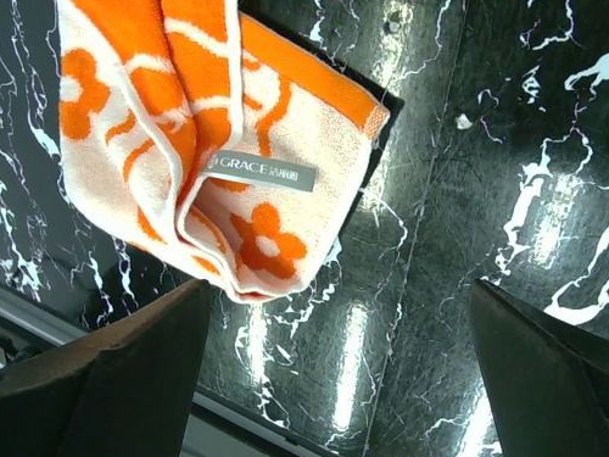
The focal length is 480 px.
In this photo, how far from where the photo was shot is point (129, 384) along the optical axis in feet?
0.317

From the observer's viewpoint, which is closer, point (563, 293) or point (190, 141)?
point (563, 293)

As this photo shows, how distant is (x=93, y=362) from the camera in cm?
8.7

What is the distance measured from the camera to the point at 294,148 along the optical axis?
0.773ft

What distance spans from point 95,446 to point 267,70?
6.98 inches

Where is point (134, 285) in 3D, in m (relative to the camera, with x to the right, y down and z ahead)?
(-0.128, 0.043, 0.373)

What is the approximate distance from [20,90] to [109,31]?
0.430 ft

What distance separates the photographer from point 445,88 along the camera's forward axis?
19.3 cm

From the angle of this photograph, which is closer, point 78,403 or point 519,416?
point 78,403

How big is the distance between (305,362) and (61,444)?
0.817 feet

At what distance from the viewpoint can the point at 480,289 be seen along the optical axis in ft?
0.443

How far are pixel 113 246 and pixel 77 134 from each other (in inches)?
4.08

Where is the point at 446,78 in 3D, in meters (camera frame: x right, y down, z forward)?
(0.058, -0.062, 0.191)

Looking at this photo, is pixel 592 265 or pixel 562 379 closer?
pixel 562 379

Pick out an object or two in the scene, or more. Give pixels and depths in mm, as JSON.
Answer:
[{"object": "towel", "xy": [168, 100], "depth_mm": 241}]

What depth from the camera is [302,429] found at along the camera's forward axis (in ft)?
1.144

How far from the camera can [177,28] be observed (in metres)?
0.230

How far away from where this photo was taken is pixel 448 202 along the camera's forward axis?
21.5 centimetres
